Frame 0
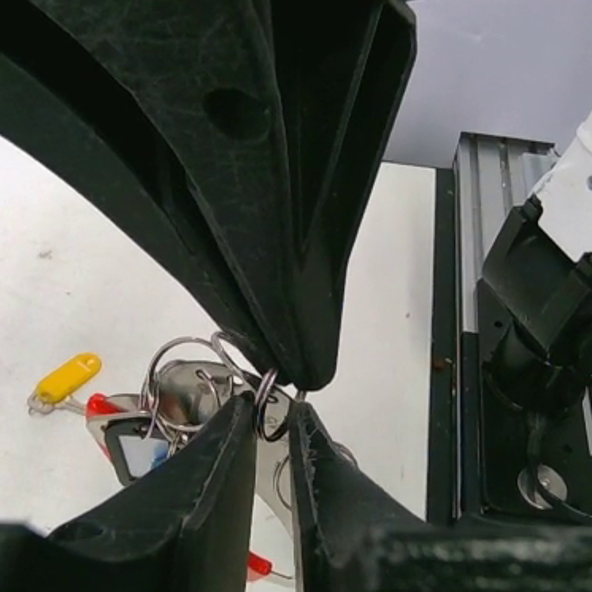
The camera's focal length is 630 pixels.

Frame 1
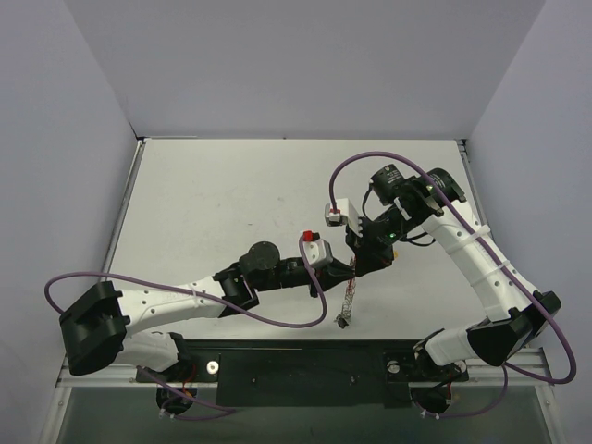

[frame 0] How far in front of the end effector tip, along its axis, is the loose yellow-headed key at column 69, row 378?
Estimated 168 mm.

